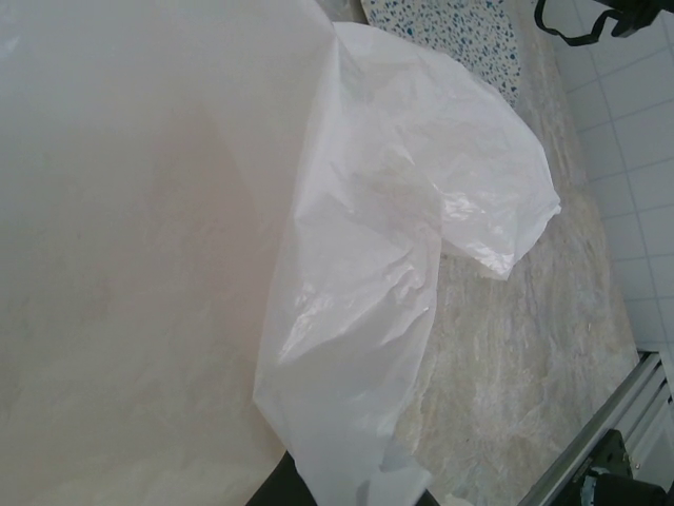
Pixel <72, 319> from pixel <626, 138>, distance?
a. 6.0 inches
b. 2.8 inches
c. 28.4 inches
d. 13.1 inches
c
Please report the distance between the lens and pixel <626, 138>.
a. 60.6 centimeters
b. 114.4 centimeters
a
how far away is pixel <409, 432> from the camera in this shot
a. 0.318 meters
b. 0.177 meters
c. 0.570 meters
a
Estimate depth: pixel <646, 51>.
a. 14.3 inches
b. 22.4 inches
b
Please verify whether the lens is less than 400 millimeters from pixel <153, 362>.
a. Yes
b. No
a
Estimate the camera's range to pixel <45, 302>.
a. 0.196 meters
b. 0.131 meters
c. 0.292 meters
a
